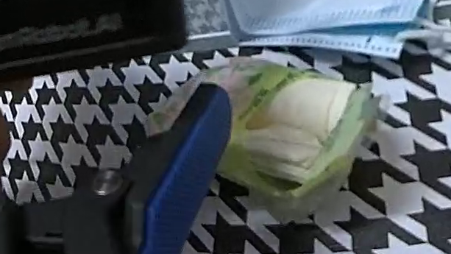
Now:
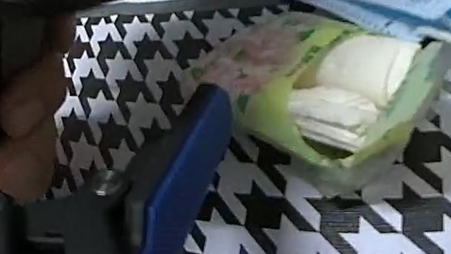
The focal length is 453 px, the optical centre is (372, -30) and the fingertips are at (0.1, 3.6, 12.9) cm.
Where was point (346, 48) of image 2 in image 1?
[291, 90]
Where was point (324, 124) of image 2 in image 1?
[274, 160]
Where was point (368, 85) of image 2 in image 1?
[311, 122]
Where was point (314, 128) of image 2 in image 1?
[266, 164]
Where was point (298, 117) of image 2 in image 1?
[252, 155]
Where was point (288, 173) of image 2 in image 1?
[247, 203]
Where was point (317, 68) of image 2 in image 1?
[266, 110]
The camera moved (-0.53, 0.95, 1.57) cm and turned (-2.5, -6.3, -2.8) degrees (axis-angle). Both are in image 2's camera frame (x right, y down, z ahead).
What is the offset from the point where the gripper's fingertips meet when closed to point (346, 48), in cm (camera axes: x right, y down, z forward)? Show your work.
In image 1: (291, 90)
Lens distortion: too large to triangulate
Estimated depth ≈ 13.6 cm
Right of the camera = (x − centre x) × depth / focal length = (346 − 372) × 13.6 / 453 = -0.8 cm
Down from the camera = (y − centre y) × depth / focal length = (48 − (-30)) × 13.6 / 453 = 2.3 cm
From the fingertips = (right, down, depth) − fingertips = (-0.8, 2.3, 13.6) − (0.1, 3.6, 12.9) = (-0.9, -1.3, 0.7) cm
Is that point where the fingertips would close? maybe
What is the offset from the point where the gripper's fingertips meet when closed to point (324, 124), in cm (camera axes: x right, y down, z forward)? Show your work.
In image 1: (274, 160)
Lens distortion: too large to triangulate
Estimated depth ≈ 11.3 cm
Right of the camera ≈ -1.3 cm
Down from the camera ≈ 4.0 cm
From the fingertips = (right, down, depth) − fingertips = (-1.3, 4.0, 11.3) − (0.1, 3.6, 12.9) = (-1.4, 0.4, -1.6) cm
Is that point where the fingertips would close? yes
